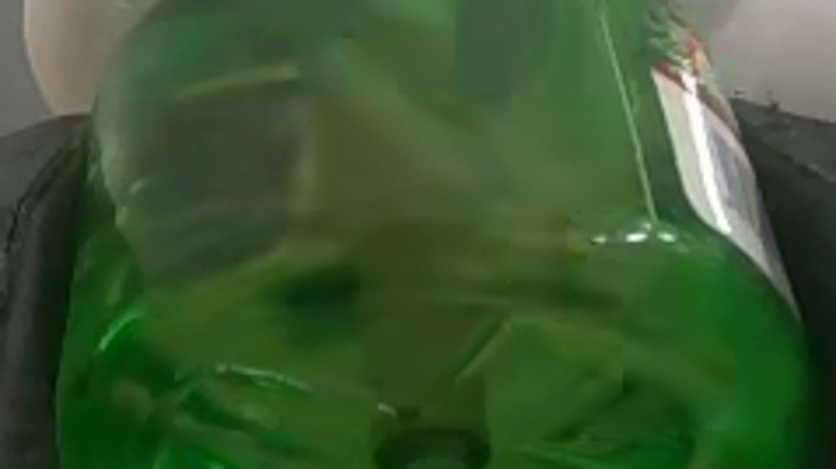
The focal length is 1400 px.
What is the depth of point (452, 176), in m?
0.070
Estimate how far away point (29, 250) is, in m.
0.078
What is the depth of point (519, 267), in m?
0.069
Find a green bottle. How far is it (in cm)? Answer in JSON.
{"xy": [431, 355], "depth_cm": 7.2}
